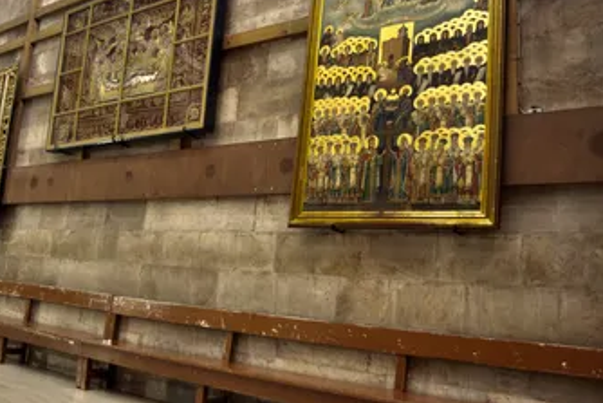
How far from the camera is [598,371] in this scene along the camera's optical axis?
2.96 meters

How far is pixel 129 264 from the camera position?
5092mm

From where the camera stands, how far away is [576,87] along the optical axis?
3.51m

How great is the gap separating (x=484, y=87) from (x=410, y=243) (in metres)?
1.07

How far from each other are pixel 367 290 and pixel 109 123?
324 cm

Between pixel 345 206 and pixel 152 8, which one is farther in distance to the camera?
pixel 152 8

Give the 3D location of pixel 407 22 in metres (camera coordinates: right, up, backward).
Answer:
(0.72, 1.24, -4.00)

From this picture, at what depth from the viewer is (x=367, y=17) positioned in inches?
164

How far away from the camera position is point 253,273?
4319mm

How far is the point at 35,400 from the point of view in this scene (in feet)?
12.6

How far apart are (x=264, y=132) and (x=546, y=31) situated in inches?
82.1

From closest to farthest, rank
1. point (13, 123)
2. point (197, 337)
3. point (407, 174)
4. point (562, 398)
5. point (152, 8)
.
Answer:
1. point (562, 398)
2. point (407, 174)
3. point (197, 337)
4. point (152, 8)
5. point (13, 123)

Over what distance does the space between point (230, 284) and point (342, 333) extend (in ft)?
3.74

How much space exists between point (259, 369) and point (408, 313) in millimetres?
1123

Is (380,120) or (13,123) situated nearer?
(380,120)

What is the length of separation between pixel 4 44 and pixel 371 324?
21.2 ft

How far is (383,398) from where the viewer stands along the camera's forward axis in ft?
10.6

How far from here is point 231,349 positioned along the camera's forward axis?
405cm

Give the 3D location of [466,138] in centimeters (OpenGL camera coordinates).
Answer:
(100, 39, -358)

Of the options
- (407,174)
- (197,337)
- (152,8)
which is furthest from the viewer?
(152,8)

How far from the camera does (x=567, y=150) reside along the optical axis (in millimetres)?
3332

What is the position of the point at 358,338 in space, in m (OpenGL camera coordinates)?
(0.35, -0.88, -3.60)

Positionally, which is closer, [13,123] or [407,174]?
[407,174]
